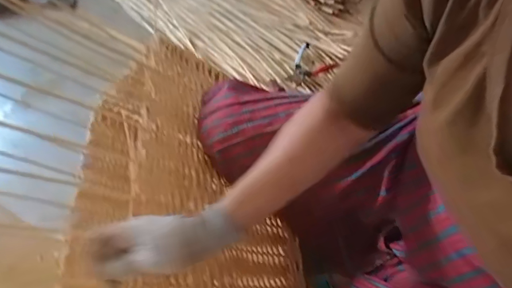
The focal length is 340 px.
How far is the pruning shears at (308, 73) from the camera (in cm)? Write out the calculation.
Edge pixels: (310, 43), (285, 79)
Real size across the view: about 13.7 cm
Size in the image = sqrt((310 - 285)^2 + (79 - 43)^2) = 44 px
Distance from the camera = focal length * real size / size in the image = 340 * 13.7 / 44 = 105.9 cm
